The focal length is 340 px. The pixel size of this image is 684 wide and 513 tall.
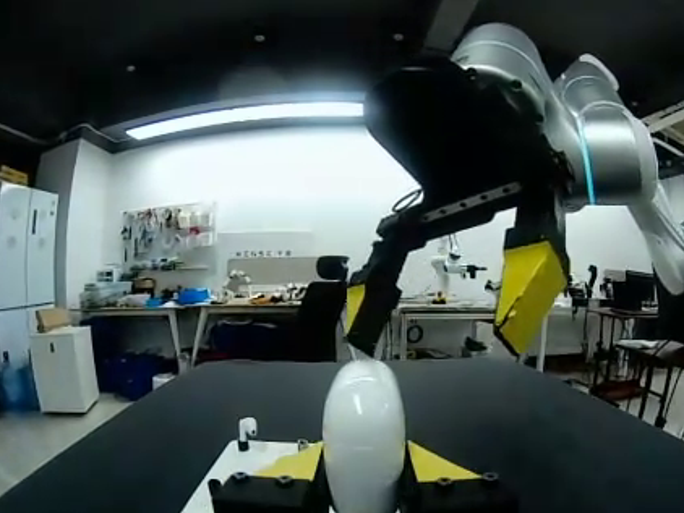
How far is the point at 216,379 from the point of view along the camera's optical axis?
1.803 ft

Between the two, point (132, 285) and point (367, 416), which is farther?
point (132, 285)

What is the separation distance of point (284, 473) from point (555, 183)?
16.8 cm

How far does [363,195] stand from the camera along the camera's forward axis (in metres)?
3.18

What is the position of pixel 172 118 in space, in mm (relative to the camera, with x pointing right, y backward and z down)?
(-1598, -2784, -1362)

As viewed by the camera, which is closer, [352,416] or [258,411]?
[352,416]

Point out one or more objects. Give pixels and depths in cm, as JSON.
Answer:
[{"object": "case", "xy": [365, 436], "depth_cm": 8.7}]

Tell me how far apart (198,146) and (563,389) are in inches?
145.54

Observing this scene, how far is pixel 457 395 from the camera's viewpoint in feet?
1.50

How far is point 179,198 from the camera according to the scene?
322.4 centimetres

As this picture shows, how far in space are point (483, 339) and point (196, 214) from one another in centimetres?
304.9

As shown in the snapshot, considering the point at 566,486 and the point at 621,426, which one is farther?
the point at 621,426

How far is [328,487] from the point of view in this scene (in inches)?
3.46

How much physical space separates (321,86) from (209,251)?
1880 millimetres

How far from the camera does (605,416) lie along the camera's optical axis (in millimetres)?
313

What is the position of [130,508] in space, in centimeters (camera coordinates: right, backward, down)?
(-17.4, -17.3, 18.3)

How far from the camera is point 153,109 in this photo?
2.92 metres

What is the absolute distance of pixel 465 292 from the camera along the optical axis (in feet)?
8.98
